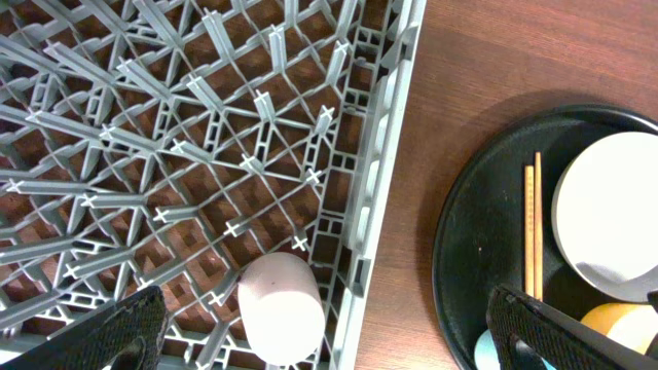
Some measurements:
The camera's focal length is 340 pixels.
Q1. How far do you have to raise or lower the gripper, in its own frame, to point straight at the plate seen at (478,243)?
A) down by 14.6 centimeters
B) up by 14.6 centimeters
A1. A) down by 14.6 centimeters

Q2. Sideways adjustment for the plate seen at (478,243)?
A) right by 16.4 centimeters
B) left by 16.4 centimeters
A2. A) right by 16.4 centimeters

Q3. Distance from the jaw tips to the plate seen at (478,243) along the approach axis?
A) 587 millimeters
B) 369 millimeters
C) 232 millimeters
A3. C) 232 millimeters

